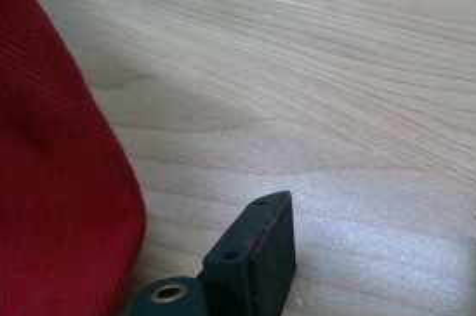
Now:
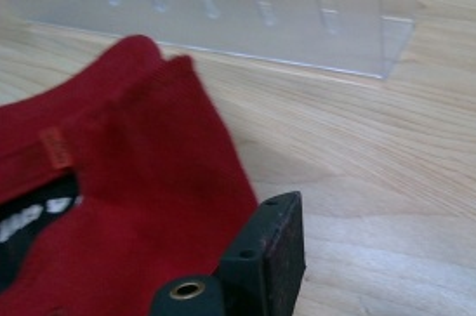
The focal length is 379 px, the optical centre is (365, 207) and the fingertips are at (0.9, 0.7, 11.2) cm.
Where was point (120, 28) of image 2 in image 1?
out of view
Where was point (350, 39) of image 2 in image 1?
out of view
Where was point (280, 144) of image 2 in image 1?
[188, 79]
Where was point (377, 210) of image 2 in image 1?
[319, 165]
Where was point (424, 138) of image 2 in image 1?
[380, 70]
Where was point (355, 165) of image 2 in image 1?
[289, 106]
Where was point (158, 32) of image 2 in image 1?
out of view
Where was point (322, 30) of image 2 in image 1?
out of view
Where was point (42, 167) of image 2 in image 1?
out of view
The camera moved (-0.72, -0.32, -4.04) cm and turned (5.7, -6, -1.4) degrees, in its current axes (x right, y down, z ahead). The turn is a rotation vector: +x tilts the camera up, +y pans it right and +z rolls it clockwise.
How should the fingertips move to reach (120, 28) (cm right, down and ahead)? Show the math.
Same point in image 1: out of view, so can't triangulate
Depth ≈ 26.1 cm
Right of the camera ≈ -17.1 cm
Down from the camera ≈ -12.5 cm
From the fingertips = (right, down, depth) − fingertips = (-17.1, -12.5, 26.1) − (0.9, 0.7, 11.2) = (-18.0, -13.2, 14.9) cm
Between the fingers? no
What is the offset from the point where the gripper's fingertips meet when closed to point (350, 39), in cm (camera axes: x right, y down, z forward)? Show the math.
Same point in image 1: out of view, so can't triangulate
Depth ≈ 20.5 cm
Right of the camera = (x − centre x) × depth / focal length = (350 − 365) × 20.5 / 379 = -0.8 cm
Down from the camera = (y − centre y) × depth / focal length = (39 − 207) × 20.5 / 379 = -9.1 cm
From the fingertips = (right, down, depth) − fingertips = (-0.8, -9.1, 20.5) − (0.9, 0.7, 11.2) = (-1.7, -9.8, 9.3) cm
Between the fingers? no
